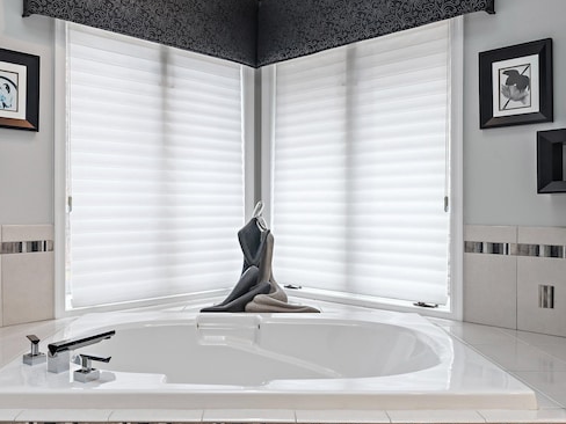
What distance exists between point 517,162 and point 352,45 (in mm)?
1168

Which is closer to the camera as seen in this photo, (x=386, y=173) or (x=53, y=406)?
(x=53, y=406)

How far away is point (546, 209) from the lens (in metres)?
2.41

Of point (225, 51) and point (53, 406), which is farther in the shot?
point (225, 51)

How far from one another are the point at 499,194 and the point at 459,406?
50.3 inches

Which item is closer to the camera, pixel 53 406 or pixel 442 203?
pixel 53 406

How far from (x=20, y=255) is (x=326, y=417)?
170cm

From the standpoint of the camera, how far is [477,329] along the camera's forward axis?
8.18ft

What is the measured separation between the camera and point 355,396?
152 cm

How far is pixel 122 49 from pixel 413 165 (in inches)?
64.8

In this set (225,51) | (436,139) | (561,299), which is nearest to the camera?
(561,299)

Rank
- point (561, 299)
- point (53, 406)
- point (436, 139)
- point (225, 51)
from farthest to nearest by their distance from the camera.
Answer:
point (225, 51) > point (436, 139) > point (561, 299) > point (53, 406)

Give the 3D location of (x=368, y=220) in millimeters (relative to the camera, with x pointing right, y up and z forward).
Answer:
(464, -48, 3070)

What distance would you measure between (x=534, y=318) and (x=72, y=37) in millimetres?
2509

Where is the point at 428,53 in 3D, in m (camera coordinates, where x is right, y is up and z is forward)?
(0.73, 0.80, 2.84)

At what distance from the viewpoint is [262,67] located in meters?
3.56

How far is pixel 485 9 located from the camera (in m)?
2.53

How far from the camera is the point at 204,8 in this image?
3.21 m

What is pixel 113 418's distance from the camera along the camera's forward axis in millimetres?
1412

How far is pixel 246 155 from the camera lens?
11.7 ft

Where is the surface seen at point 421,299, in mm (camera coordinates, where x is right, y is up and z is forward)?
(698, -443, 2850)

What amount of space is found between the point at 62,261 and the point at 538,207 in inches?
85.6

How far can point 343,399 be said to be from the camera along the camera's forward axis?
1.51 m
